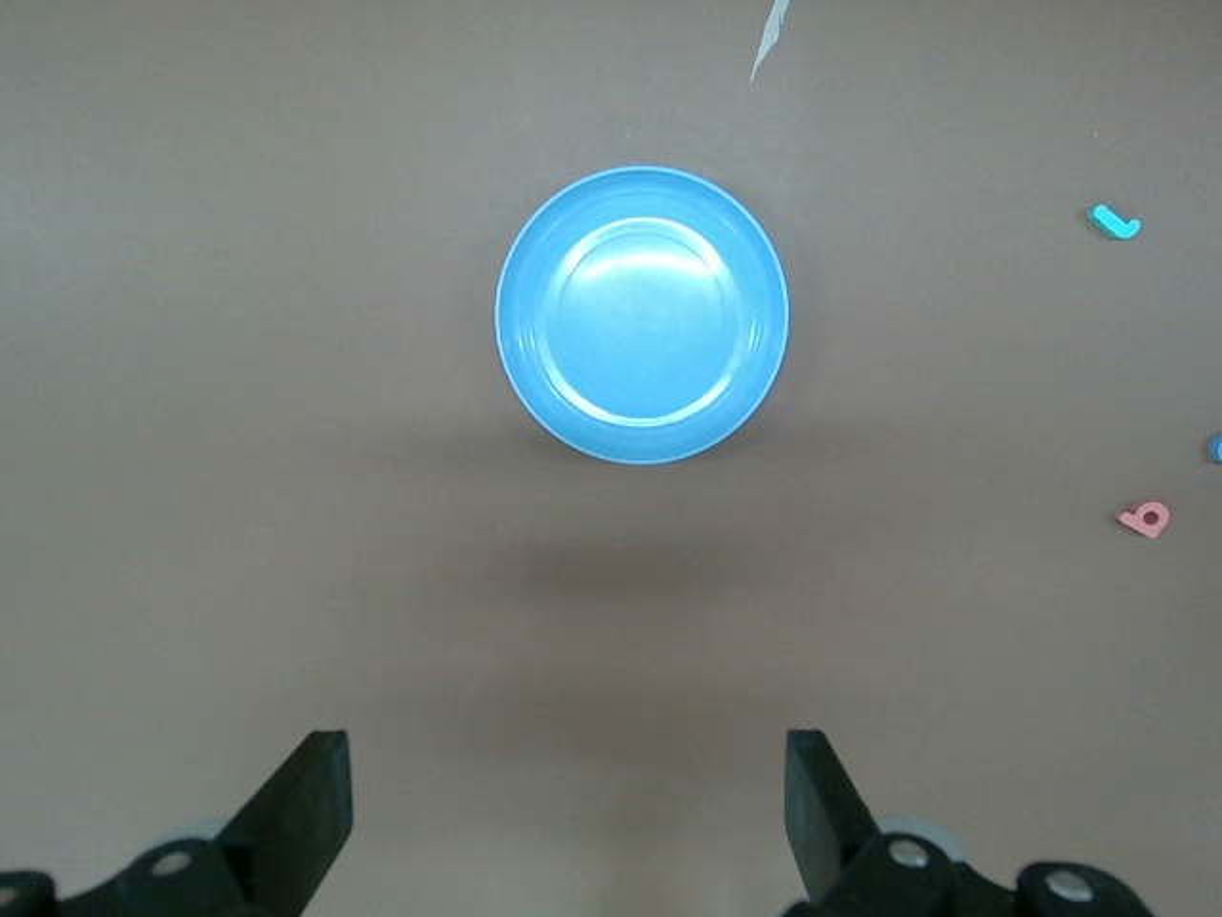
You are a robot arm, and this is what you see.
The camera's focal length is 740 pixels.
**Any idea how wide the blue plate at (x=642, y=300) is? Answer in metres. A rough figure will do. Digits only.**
0.20

